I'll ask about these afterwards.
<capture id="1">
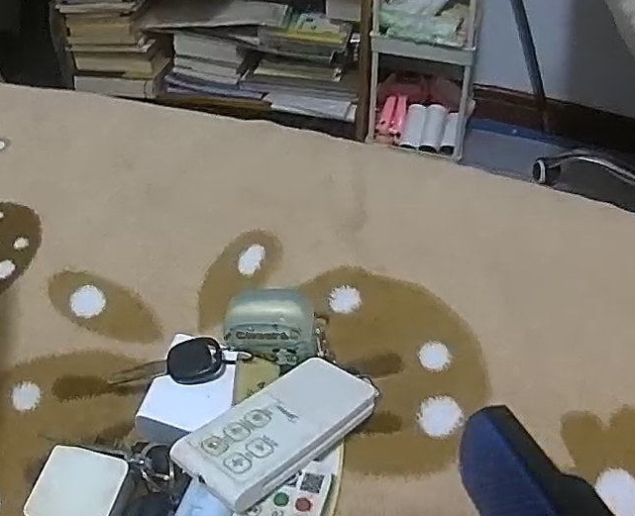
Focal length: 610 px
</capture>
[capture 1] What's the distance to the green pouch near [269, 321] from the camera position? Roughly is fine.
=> 13 inches
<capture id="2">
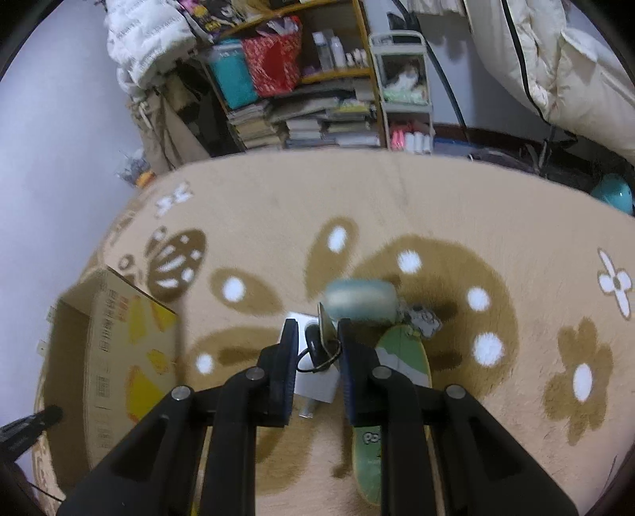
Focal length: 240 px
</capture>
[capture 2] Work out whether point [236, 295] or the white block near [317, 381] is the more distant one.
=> point [236, 295]
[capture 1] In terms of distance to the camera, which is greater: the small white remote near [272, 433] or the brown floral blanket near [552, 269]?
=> the brown floral blanket
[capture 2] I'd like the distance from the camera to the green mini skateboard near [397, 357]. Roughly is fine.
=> 7 inches
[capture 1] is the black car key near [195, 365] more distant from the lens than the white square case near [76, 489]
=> yes
